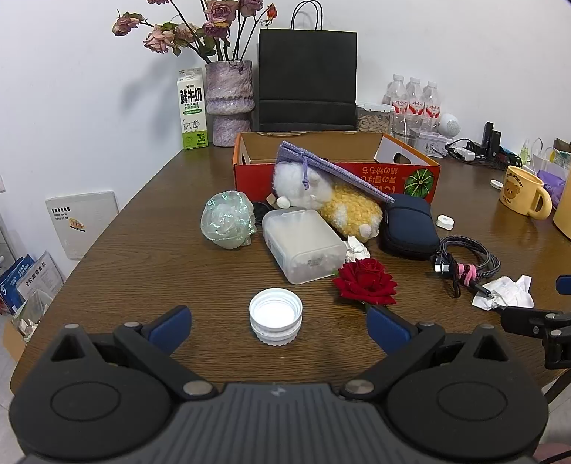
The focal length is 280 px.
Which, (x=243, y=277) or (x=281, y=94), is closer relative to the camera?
(x=243, y=277)

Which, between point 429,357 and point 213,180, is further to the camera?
point 213,180

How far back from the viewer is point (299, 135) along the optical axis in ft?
1.88

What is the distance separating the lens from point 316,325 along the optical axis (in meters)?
0.23

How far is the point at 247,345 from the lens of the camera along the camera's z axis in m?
0.21

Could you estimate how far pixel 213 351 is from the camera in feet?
0.67

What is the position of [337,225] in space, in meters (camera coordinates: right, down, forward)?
(0.060, -0.007, 0.316)

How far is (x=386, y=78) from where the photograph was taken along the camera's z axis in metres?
0.72

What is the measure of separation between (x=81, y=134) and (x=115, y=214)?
35.5 cm

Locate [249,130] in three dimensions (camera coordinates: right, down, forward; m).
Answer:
(-0.102, -0.290, 0.745)

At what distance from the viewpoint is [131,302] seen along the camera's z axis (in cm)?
24.7

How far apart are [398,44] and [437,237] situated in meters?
0.71

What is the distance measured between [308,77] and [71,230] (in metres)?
1.16

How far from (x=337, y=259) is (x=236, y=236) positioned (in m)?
0.11

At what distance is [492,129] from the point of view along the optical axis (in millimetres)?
761

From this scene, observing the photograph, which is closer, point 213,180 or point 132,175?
point 213,180

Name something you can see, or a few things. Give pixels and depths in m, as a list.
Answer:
- brown table (152,272): 0.288 m
- frosted plastic box (303,243): 0.268 m
- white ribbed cap (275,316): 0.207 m

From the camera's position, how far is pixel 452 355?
8.0 centimetres
